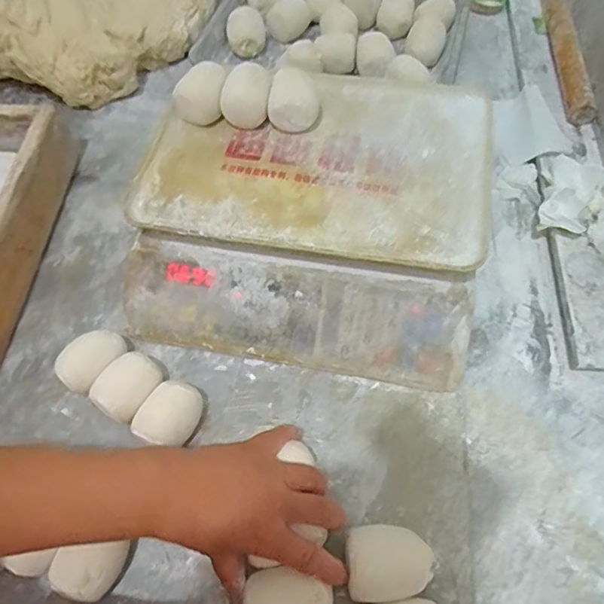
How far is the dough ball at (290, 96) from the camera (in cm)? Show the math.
Edges: (292, 67), (292, 133)
Real size ≈ 6.6 cm
Size in pixels = 133 - 67 = 66 px
Focal length ≈ 490 px
Depth = focal length · real size / size in pixels = 490 · 6.6 / 66 = 49.0 cm
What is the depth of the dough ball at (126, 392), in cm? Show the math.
Edges: (148, 357), (103, 412)
Real size ≈ 6.7 cm
Size in pixels = √((148 - 103)² + (412 - 357)²) = 71 px
Depth = focal length · real size / size in pixels = 490 · 6.7 / 71 = 46.2 cm
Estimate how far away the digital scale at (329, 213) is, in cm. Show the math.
Edges: (126, 213), (491, 213)
Real size ≈ 37.9 cm
Size in pixels = 491 - 126 = 365 px
Depth = focal length · real size / size in pixels = 490 · 37.9 / 365 = 50.9 cm
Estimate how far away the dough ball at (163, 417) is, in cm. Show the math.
Edges: (188, 383), (151, 444)
Real size ≈ 6.5 cm
Size in pixels = √((188 - 151)² + (444 - 383)²) = 71 px
Depth = focal length · real size / size in pixels = 490 · 6.5 / 71 = 44.9 cm
